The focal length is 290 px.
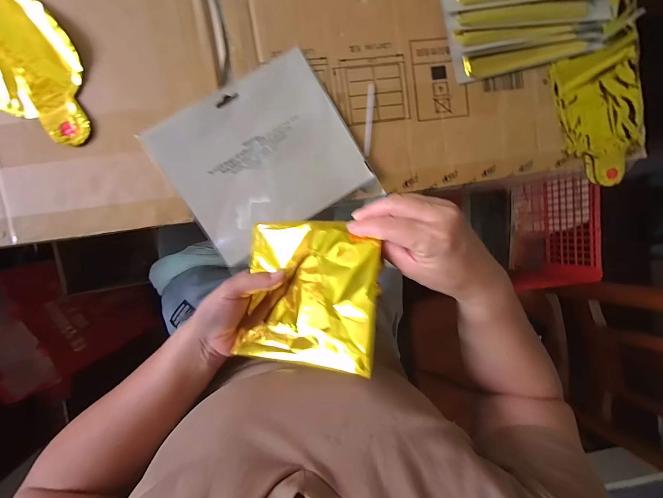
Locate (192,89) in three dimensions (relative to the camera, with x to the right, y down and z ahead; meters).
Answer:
(-0.148, -0.170, 0.309)

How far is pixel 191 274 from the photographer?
0.493 m

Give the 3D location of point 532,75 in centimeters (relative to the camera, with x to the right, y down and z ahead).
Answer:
(24.9, -21.5, 36.1)

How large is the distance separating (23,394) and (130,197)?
703 millimetres

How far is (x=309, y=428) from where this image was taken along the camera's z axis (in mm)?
213

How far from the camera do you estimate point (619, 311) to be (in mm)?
955

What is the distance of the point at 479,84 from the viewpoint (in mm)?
352

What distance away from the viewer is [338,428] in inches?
8.39

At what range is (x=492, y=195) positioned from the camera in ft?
2.006

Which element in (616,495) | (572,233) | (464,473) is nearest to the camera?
(464,473)

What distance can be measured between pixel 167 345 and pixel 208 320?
5.5 centimetres

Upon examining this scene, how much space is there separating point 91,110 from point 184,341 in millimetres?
257

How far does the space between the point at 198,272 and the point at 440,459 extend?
43.5 centimetres

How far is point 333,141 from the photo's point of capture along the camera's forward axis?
12.92 inches

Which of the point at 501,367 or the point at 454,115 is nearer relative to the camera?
the point at 501,367

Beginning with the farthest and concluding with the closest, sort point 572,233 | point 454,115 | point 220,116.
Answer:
point 572,233
point 454,115
point 220,116

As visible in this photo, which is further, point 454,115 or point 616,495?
point 616,495

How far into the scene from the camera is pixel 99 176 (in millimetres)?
302

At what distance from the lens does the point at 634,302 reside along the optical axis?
90.9 centimetres

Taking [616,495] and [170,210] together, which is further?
[616,495]

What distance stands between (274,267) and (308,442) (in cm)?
15.6

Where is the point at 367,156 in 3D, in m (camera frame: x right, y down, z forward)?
(0.042, -0.108, 0.339)

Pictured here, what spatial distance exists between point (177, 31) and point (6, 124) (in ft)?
0.637
